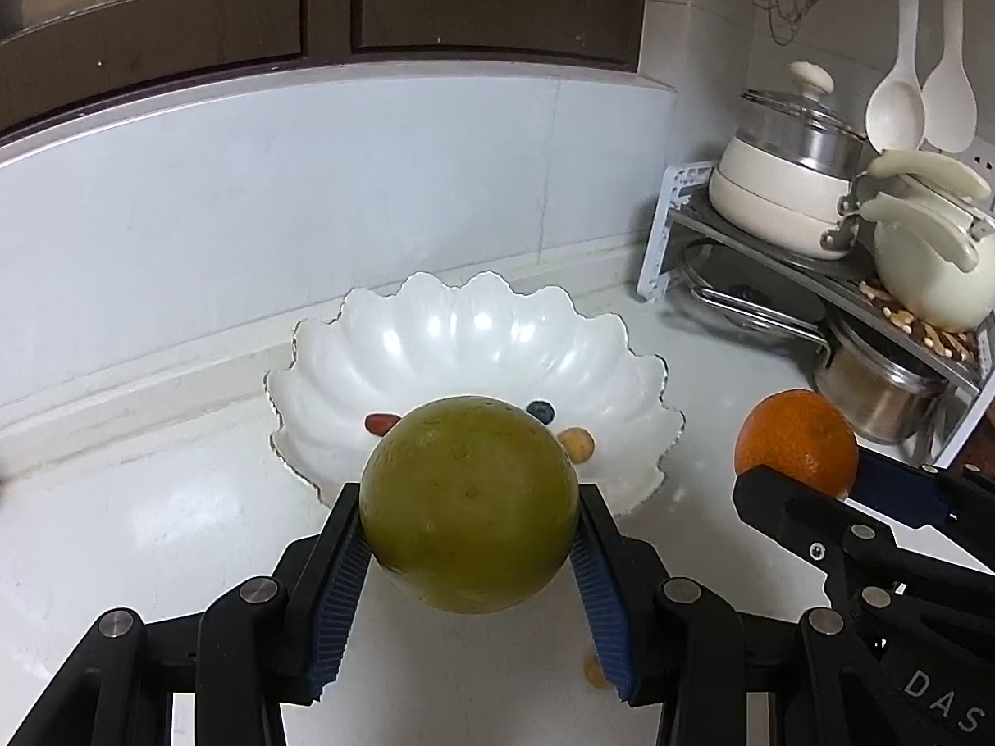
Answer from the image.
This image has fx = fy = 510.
Input: For a 1 in opening, is the green round fruit narrow enough? Answer yes or no.
Output: No.
Input: Work out which of the green round fruit and the white scalloped bowl is closer to the camera.
Output: green round fruit
